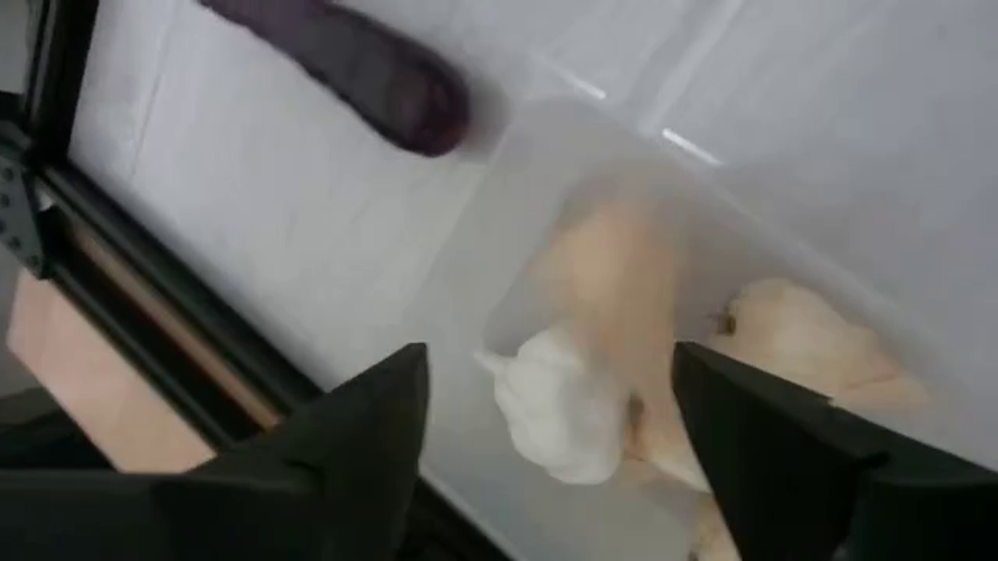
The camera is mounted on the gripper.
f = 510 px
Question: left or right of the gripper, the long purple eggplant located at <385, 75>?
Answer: Left!

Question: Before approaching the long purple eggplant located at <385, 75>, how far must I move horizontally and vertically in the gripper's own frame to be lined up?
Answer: 5.2 cm left / 6.4 cm up.

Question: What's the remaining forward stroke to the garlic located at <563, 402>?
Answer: 4.4 cm forward.

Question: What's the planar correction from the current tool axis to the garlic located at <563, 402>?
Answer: 0.9 cm right / 3.6 cm down.

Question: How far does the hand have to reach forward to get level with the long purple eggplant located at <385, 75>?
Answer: Approx. 9.6 cm.

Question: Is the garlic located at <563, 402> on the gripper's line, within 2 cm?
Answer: nope

